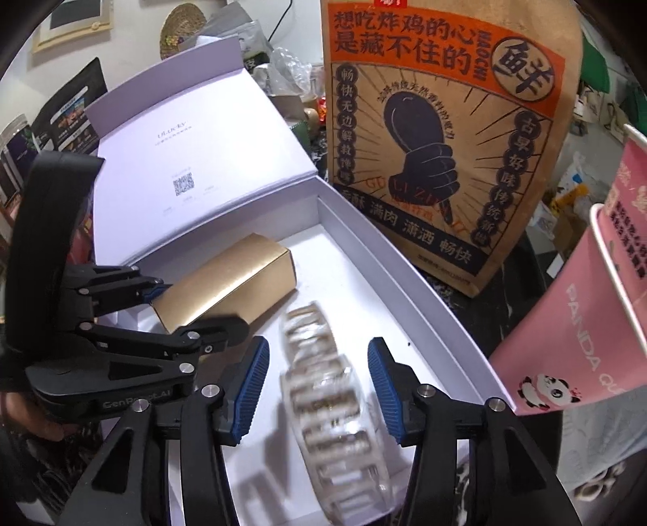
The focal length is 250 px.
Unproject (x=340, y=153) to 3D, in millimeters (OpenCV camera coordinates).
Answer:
(16, -94, 175)

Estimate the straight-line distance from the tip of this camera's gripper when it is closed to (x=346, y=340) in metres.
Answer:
0.047

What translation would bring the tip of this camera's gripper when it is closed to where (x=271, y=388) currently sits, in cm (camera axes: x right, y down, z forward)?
(-3.4, 4.0, 2.7)

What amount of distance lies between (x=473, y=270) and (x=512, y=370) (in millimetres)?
83

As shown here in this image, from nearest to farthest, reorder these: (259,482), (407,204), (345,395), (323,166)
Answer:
(345,395) → (259,482) → (407,204) → (323,166)

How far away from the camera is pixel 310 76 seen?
28.1 centimetres

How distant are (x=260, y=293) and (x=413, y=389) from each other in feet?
0.385

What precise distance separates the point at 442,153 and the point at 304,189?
4.70 inches

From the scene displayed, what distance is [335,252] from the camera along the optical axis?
8.58 inches

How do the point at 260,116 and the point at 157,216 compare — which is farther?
the point at 260,116

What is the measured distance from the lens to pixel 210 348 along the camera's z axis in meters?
0.130

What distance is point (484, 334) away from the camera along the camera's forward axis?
0.162 metres

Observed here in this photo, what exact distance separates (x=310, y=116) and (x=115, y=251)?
294mm

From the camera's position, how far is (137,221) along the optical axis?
0.175 metres

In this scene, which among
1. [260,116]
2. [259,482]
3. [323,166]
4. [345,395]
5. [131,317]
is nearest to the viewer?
[345,395]

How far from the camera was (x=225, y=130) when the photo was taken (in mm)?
203

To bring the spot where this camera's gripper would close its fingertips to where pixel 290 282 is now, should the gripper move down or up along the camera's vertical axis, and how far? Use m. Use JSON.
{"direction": "up", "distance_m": 0.032}

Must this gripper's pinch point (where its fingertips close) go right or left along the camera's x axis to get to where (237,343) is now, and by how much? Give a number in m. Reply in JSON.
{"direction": "left", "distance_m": 0.056}

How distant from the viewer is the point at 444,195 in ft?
0.460

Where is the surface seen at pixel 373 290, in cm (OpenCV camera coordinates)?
(4.3, 1.1, 19.2)

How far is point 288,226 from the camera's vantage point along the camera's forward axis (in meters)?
0.227

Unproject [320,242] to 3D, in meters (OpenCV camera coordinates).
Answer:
(0.002, -0.030, 0.227)

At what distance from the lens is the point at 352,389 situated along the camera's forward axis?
9.8 centimetres

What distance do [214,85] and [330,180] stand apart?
211 mm

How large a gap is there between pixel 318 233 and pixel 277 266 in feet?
0.259

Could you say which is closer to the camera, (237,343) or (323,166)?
(237,343)
